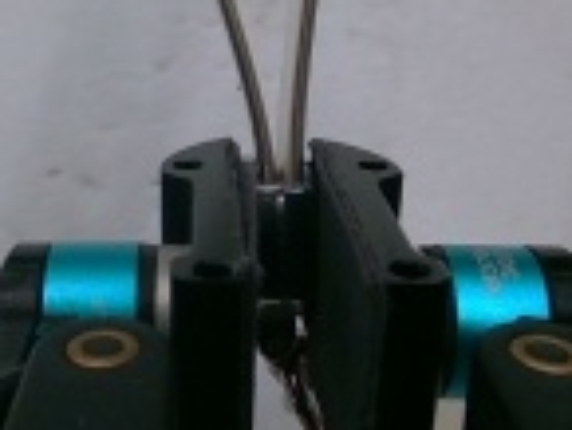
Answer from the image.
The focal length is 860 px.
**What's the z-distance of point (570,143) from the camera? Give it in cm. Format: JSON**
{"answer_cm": 20.5}

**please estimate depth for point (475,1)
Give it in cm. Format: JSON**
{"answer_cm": 21.0}

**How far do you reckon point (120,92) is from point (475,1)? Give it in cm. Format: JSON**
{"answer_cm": 8.8}

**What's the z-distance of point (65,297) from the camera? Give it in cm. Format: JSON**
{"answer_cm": 8.3}

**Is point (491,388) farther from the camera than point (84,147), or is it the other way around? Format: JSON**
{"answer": "point (84,147)"}

